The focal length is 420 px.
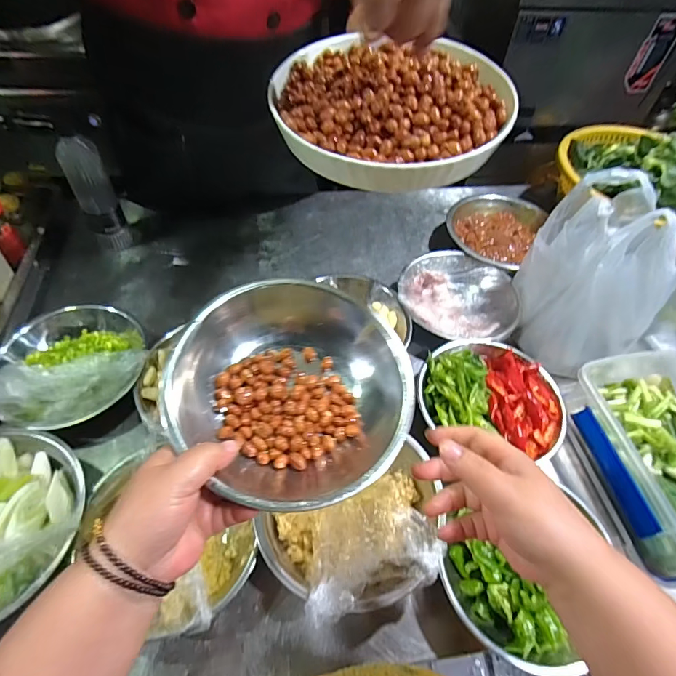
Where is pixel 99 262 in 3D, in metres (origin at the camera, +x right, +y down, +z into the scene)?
(-0.419, -0.134, 0.740)

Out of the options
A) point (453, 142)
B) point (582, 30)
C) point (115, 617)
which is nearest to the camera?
point (115, 617)

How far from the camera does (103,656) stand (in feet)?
0.78

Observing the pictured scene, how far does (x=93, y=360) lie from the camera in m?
0.55

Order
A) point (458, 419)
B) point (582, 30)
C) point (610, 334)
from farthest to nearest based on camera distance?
1. point (582, 30)
2. point (610, 334)
3. point (458, 419)

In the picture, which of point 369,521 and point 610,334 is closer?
point 369,521

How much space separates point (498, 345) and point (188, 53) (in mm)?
665

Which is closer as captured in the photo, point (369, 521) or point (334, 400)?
point (334, 400)

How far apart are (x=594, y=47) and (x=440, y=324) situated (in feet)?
5.61

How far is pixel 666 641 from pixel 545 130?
6.808 ft

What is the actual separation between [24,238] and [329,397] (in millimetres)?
649

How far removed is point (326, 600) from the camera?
39.5 cm

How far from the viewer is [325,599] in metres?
0.40

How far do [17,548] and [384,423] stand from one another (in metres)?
0.37

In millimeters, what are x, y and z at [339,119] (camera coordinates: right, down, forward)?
(1, -178, 342)

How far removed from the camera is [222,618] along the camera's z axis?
43.8cm

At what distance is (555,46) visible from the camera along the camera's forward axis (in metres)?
1.65

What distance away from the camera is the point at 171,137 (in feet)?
2.40

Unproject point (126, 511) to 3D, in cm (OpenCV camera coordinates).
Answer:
(-13.2, 10.8, 26.2)

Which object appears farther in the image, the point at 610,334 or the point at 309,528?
the point at 610,334

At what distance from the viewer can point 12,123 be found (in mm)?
1371

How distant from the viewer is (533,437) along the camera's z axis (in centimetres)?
52.1
